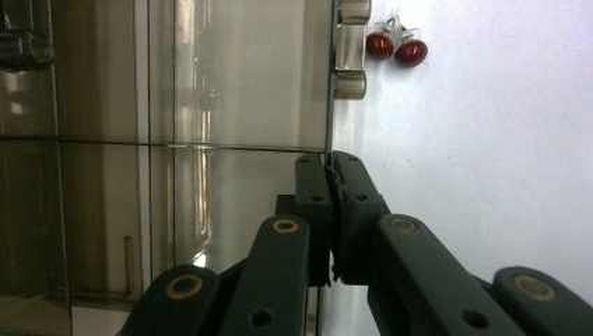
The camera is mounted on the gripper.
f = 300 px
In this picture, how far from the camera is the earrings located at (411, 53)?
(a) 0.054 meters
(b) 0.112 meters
b
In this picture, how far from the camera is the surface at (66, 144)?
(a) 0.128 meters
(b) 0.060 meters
a
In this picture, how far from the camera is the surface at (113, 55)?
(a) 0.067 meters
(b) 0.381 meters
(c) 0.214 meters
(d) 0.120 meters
d
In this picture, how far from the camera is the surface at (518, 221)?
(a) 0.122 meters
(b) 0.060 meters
a
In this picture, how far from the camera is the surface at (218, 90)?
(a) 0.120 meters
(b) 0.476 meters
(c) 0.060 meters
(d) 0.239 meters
a
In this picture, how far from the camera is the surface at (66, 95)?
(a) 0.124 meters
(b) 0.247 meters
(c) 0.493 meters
a
